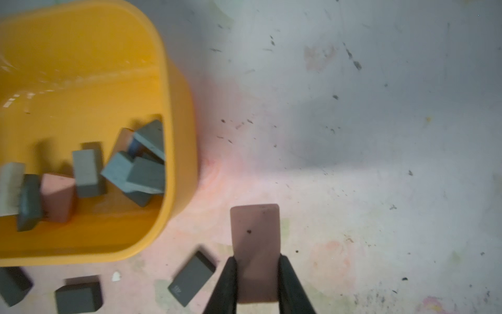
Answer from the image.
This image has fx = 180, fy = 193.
<question>Is the black eraser located at [199, 268]'s width bigger than 41 mm?
A. Yes
B. No</question>
<answer>B</answer>
<question>How much does the black eraser located at [199, 268] measure along its longest side?
A. 47 mm
B. 28 mm
C. 16 mm</question>
<answer>A</answer>
<question>Now find how far the pink eraser located at [58, 184] is from the blue eraser located at [145, 180].
A. 109 mm
B. 50 mm</question>
<answer>A</answer>
<question>I'm trying to tell which is farther from the camera, the blue eraser located at [145, 180] or the dark grey eraser located at [79, 298].
A. the blue eraser
B. the dark grey eraser</question>
<answer>B</answer>
